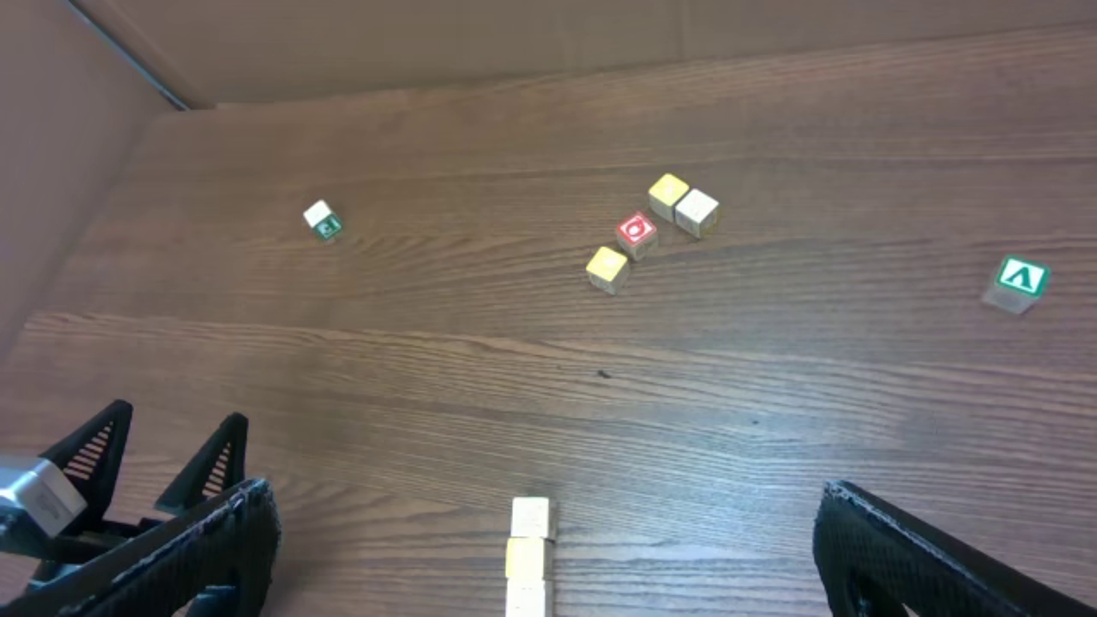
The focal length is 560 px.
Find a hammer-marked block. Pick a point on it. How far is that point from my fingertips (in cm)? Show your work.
Where the fingertips would meet: at (542, 510), depth ≈ 9.5 cm
Hammer-marked block: at (669, 189), depth ≈ 54.9 cm
Forward = object depth - fingertip depth = 54.9 - 9.5 = 45.4 cm
Right of the fingertips ≈ 12.4 cm
Down from the fingertips ≈ -15.0 cm
Total distance = sqrt(forward^2 + right^2 + down^2) = sqrt(45.4^2 + 12.4^2 + (-15.0)^2) = 49.4 cm
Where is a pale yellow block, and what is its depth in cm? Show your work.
Location: (527, 549)
Edge pixels: (506, 559), (551, 559)
Size in the image = 551 - 506 = 45 px
Physical size ≈ 3.5 cm
Depth = focal length * physical size / size in the image = 560 * 3.5 / 45 = 43.6 cm
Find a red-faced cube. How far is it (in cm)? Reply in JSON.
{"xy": [638, 233], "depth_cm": 53.8}
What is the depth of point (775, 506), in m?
0.428
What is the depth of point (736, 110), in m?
0.607
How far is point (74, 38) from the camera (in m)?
0.847
